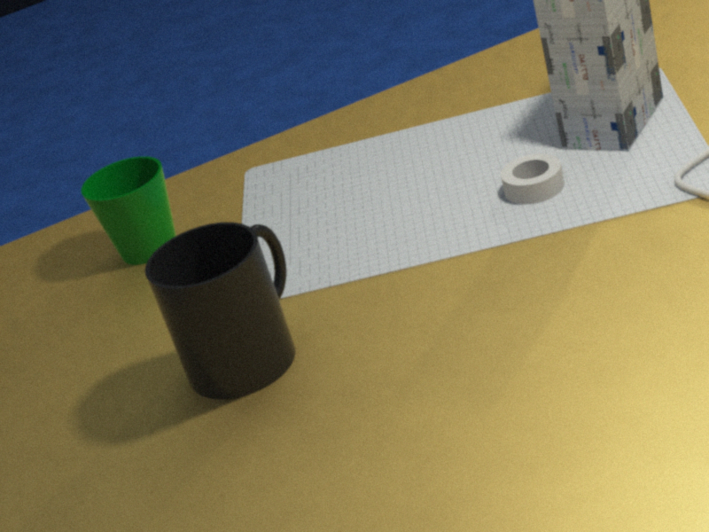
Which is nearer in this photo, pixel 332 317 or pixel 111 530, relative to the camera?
pixel 111 530

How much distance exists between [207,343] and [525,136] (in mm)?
408

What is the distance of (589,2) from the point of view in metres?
1.087

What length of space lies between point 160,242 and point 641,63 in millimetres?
457

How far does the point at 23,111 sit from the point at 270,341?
2667 millimetres

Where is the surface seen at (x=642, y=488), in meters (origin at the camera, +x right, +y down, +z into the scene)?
(0.177, 0.137, 0.811)

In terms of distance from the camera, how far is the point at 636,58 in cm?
115.3

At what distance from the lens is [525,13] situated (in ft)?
10.444

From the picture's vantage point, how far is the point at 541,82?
131.5cm

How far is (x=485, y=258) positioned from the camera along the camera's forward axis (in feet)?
3.518

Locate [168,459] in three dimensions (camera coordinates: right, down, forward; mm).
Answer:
(-134, 140, 957)

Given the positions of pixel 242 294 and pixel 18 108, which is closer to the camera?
pixel 242 294

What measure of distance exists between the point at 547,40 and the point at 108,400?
0.473 m

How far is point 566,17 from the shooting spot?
110.6 cm

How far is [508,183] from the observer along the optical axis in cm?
112.3

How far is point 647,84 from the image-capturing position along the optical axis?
3.874 feet

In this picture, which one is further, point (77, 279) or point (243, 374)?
point (77, 279)
